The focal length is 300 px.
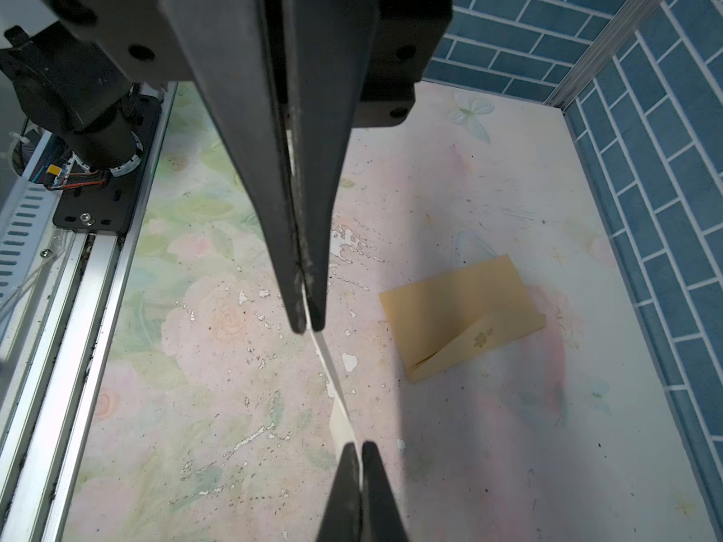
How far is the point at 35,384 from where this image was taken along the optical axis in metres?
0.277

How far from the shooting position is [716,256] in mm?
431

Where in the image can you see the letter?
(340, 403)

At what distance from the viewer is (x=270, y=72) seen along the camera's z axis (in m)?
0.066

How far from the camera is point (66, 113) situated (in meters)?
0.275

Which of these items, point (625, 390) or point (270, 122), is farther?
point (625, 390)

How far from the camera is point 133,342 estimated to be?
0.310 metres

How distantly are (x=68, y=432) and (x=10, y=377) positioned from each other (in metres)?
0.073

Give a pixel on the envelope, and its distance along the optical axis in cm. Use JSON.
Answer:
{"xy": [459, 305], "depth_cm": 41.7}

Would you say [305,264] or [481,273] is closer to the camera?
[305,264]

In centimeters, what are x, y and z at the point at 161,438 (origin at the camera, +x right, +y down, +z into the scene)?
(-19.3, 15.2, 28.4)

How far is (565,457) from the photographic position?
14.54 inches

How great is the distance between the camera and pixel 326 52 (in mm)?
66

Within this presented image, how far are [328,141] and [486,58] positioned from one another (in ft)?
2.299

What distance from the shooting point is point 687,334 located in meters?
0.451

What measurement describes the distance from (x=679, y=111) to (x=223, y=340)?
0.726 metres

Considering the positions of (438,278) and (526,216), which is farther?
(526,216)

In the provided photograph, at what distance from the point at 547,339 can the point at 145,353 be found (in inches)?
19.59

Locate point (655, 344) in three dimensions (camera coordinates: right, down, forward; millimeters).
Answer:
(468, 110, 491)
